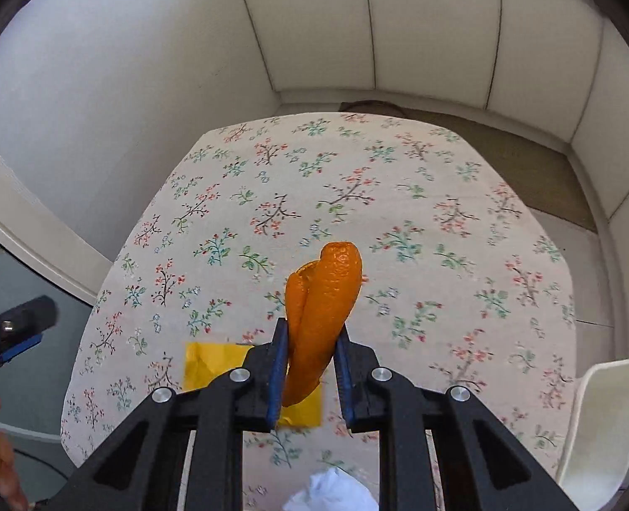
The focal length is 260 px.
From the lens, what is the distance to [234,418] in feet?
0.187

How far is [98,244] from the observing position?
37.7cm

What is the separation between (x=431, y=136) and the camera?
31.5 centimetres

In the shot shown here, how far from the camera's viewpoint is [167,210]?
0.332m

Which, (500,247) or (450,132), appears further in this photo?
(450,132)

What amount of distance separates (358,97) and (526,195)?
667 millimetres

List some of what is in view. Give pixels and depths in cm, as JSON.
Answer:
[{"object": "flowered counter", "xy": [399, 221], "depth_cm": 25.5}]

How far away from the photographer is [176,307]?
25.1 centimetres

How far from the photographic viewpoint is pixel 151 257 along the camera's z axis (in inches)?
11.53

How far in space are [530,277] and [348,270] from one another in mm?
239

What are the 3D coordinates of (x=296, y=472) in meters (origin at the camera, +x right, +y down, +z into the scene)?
(-0.014, 0.179, 0.156)

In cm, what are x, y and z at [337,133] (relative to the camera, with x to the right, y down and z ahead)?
(3.3, -17.0, 33.1)

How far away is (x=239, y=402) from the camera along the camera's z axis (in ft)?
0.213

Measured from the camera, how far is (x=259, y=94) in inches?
31.14

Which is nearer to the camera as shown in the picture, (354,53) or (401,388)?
(401,388)

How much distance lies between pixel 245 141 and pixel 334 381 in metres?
0.352

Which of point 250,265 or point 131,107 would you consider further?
point 131,107
